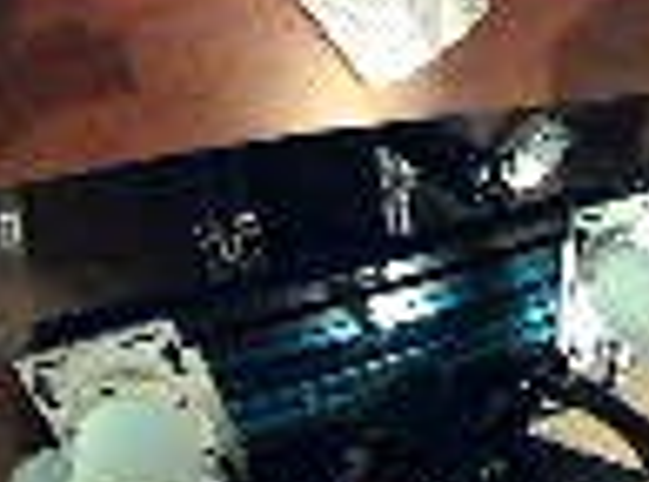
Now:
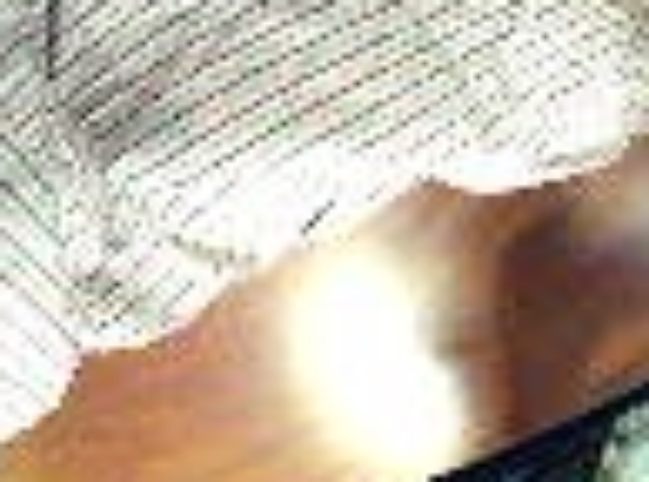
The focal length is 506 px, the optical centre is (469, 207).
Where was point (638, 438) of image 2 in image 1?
[606, 244]
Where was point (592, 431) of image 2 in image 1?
[547, 221]
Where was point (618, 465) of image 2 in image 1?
[586, 278]
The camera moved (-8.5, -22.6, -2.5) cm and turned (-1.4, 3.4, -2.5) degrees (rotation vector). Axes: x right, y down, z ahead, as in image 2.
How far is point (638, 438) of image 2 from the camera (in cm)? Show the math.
In image 1: (606, 244)
Lens distortion: too large to triangulate
Depth ≈ 51.3 cm
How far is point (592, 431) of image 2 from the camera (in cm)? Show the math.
In image 1: (547, 221)
Lens distortion: too large to triangulate
Depth ≈ 48.0 cm
